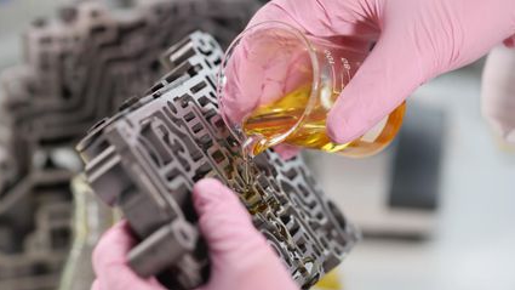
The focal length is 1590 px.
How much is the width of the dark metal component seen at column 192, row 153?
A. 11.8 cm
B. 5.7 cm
A
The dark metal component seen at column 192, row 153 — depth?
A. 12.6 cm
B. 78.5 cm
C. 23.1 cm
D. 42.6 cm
B
